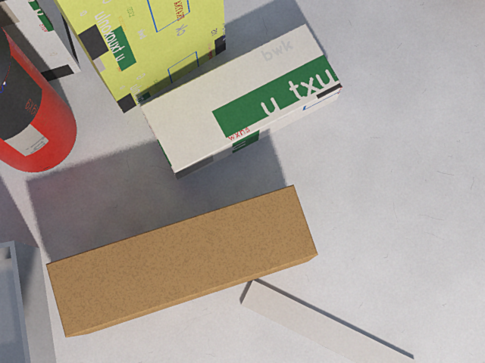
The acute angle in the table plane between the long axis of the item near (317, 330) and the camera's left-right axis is 26°.
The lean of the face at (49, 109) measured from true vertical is 0°.
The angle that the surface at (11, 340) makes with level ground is 0°.
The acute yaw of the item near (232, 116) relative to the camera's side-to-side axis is 28°.
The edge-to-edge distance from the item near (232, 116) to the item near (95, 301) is 3 centimeters.
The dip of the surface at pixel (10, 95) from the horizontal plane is 90°.
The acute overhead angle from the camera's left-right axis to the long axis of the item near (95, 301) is 18°.
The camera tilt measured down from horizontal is 79°.
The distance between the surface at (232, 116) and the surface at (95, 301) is 14 centimeters.
